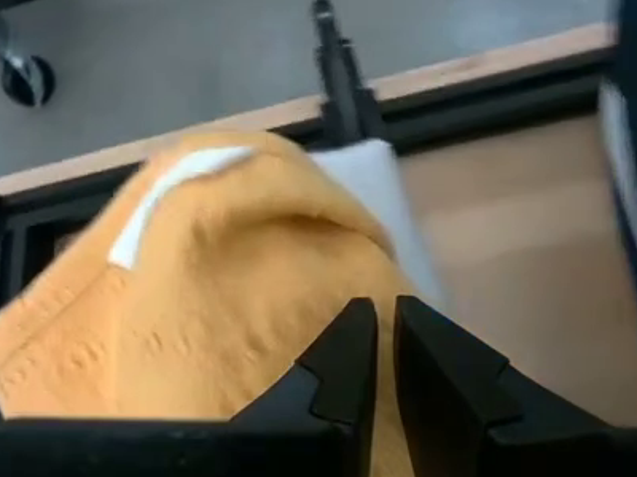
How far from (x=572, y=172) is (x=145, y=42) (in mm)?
1328

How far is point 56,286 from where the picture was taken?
6.58 inches

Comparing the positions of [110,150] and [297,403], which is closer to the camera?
[297,403]

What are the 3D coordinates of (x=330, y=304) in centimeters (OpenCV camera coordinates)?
(0.3, 1.6, 12.3)

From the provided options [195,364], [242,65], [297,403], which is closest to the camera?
[297,403]

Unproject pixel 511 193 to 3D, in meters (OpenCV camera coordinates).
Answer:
(0.082, -0.019, 0.217)

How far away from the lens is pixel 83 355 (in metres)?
0.162

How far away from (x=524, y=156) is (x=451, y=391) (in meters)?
0.178

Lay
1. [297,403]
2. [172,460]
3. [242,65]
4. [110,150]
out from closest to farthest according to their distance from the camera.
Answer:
[172,460], [297,403], [110,150], [242,65]

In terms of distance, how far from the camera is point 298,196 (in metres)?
0.130

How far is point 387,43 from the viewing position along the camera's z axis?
1163mm

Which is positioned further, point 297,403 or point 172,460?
point 297,403

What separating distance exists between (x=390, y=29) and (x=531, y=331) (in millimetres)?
1107

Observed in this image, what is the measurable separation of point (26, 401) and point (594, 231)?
21.5 cm

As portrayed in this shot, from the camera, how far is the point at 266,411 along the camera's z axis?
61mm

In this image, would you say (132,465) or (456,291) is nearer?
(132,465)

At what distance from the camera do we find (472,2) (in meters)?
1.151

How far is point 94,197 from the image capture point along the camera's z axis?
24.2cm

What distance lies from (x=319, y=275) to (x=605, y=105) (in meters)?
0.160

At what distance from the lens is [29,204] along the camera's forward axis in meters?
0.247

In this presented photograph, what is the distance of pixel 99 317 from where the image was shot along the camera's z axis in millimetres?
162

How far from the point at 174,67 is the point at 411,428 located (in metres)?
1.324

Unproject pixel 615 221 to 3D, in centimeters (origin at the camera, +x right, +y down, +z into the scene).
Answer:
(11.8, -0.7, 20.4)
